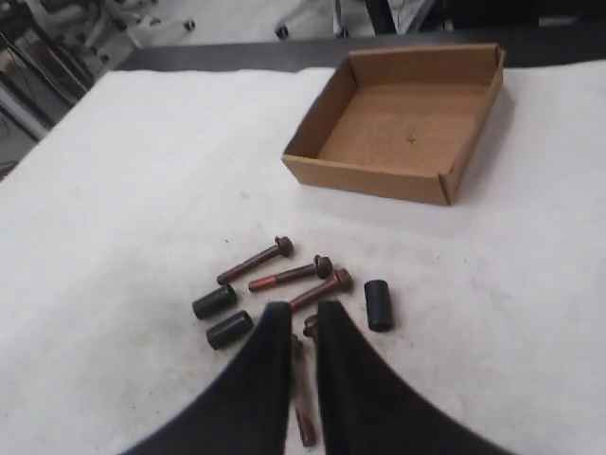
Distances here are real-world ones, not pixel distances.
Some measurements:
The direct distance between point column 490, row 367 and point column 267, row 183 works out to 10.7 inches.
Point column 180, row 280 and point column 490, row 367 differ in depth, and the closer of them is point column 490, row 367.
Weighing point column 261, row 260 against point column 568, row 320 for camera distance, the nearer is point column 568, row 320.
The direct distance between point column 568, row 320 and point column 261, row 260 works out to 9.2 inches.
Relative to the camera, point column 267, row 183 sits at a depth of 18.7 inches.
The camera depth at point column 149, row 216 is 20.4 inches.
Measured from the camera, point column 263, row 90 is 23.2 inches away.
